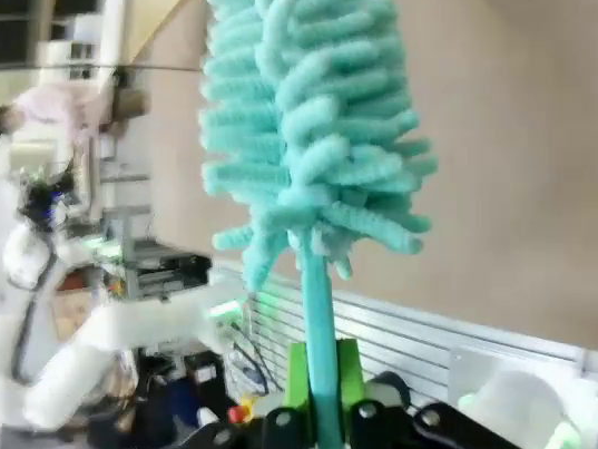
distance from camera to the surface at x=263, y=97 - 13 cm.
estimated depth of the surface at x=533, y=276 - 32 cm.
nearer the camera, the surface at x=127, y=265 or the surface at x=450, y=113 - The surface at x=450, y=113.
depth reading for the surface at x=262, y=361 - 94 cm.
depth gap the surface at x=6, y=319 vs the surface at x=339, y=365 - 66 cm.
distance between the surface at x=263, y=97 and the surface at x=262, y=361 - 90 cm.
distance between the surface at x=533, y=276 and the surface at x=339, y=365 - 28 cm.
